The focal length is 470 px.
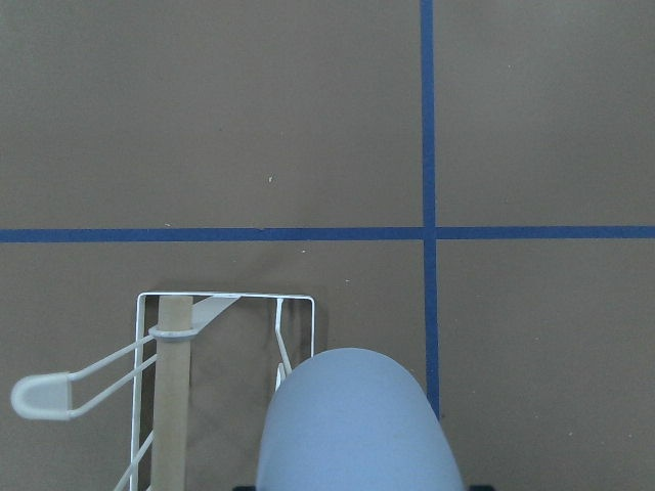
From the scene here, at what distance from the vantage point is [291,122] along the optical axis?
0.378 m

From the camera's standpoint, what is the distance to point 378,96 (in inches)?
15.01

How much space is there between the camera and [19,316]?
36.7 centimetres

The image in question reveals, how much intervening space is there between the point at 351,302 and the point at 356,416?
236 mm

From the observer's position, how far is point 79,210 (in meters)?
0.371

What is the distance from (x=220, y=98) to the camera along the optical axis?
0.376 meters

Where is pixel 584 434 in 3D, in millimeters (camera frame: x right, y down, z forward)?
(209, 152, 384)

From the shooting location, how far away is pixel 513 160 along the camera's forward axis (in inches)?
15.17

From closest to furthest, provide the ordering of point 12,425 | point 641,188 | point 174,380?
point 174,380 < point 12,425 < point 641,188

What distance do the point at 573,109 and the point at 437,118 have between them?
0.371 ft

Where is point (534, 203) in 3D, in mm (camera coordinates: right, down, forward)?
(168, -36, 386)

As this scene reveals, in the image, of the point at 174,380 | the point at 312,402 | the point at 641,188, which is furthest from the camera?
the point at 641,188

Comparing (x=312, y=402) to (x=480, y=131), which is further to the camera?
(x=480, y=131)

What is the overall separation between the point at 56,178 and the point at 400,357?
1.000 ft

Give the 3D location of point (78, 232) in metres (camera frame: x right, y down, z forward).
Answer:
(-0.194, -0.012, 0.370)

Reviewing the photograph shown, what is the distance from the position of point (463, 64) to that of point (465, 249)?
0.149 m

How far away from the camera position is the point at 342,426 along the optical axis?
0.139 metres

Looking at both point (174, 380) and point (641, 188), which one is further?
point (641, 188)

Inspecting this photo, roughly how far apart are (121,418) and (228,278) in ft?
0.450

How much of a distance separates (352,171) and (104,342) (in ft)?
0.774

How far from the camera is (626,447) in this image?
38.6cm

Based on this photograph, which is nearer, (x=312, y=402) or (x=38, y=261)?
(x=312, y=402)

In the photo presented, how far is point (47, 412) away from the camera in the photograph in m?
0.209
